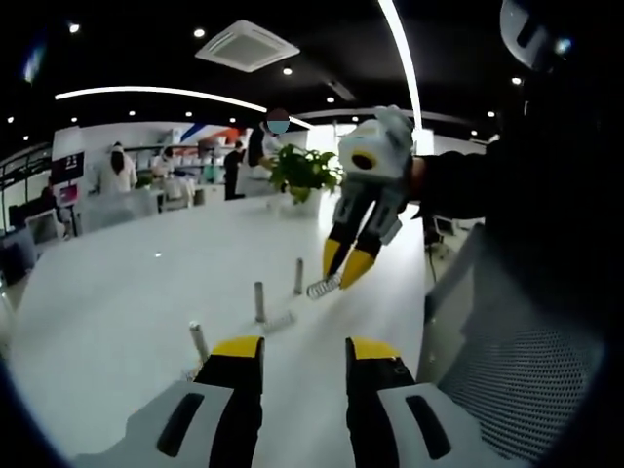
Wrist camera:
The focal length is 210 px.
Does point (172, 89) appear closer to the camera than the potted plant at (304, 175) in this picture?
No
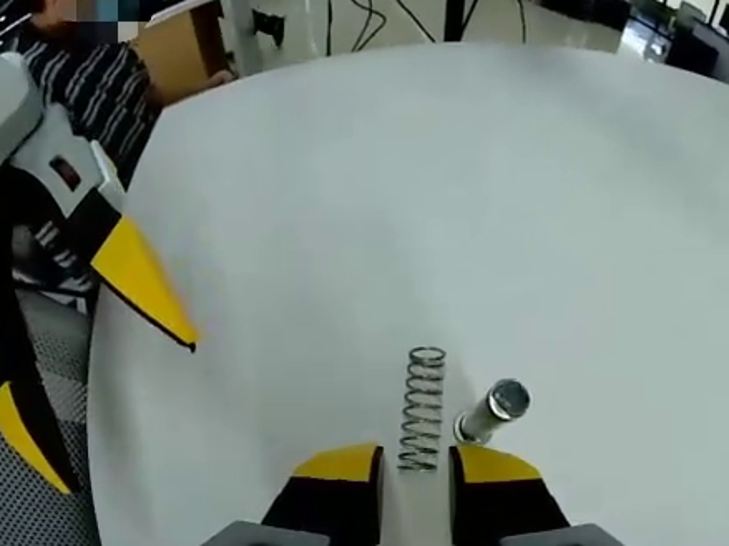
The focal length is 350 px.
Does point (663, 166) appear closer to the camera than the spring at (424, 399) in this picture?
No
